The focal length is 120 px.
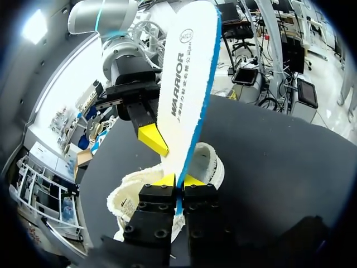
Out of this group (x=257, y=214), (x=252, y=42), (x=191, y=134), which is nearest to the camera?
(x=191, y=134)

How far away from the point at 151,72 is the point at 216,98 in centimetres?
17.7

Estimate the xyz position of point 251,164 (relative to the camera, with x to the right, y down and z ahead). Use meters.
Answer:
(0.117, 0.055, 0.162)

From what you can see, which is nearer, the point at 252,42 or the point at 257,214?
the point at 257,214

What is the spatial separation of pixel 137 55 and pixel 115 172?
1.096 ft

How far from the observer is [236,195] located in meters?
0.148

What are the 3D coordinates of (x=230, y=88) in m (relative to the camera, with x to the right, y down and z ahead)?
(0.658, -0.550, 1.356)

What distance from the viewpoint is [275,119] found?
0.568 ft

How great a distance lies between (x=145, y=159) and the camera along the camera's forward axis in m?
0.286

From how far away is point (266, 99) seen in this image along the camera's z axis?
83.4 cm

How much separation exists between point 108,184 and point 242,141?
0.399 metres

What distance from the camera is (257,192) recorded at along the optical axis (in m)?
0.133

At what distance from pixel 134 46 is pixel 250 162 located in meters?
0.305

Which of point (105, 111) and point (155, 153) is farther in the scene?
point (105, 111)

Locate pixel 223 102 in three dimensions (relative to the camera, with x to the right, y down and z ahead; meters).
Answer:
(0.104, -0.070, 0.263)

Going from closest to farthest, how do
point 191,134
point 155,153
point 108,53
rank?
point 191,134 < point 108,53 < point 155,153

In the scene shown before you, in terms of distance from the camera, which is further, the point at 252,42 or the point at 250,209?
the point at 252,42

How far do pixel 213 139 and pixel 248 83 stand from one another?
831mm

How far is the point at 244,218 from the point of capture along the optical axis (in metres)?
0.119

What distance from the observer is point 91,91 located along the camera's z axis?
3271 millimetres

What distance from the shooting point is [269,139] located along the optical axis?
164 mm

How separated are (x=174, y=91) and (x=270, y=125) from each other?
19.7 centimetres

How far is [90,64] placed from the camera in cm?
280.2
